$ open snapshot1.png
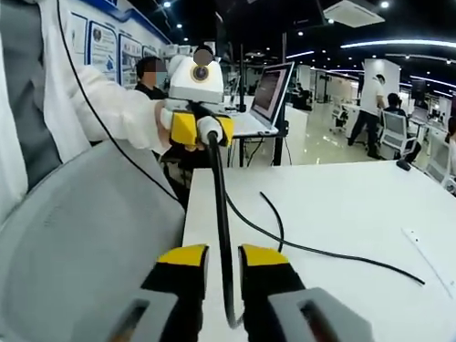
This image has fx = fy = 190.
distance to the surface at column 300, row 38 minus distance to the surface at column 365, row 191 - 318 cm.
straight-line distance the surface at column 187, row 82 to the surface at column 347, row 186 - 61 cm.
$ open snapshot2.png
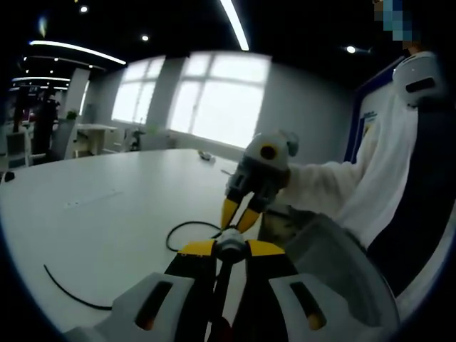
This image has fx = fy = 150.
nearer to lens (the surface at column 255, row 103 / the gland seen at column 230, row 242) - The gland seen at column 230, row 242.
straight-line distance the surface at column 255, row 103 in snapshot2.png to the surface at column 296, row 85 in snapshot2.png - 77 cm.
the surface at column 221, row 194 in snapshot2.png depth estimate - 82 cm.
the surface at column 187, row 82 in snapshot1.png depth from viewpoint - 23 cm.
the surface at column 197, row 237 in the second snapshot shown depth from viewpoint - 43 cm.
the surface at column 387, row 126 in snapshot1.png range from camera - 201 cm.
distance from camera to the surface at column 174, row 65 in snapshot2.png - 241 cm.
